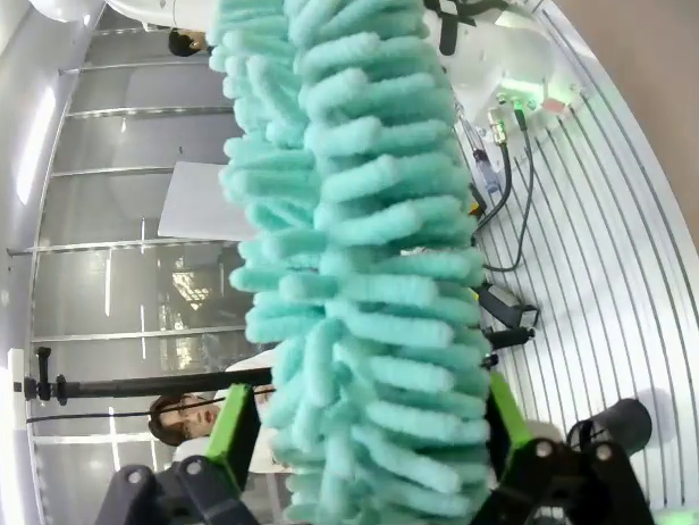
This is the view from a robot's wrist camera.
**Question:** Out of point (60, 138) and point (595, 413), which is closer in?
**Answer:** Point (595, 413)

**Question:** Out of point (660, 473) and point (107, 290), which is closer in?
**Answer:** Point (660, 473)

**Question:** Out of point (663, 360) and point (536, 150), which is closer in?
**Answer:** Point (663, 360)

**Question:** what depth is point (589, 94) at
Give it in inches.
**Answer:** 18.8 inches

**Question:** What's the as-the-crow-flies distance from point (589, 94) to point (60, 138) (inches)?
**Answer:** 128.5 inches

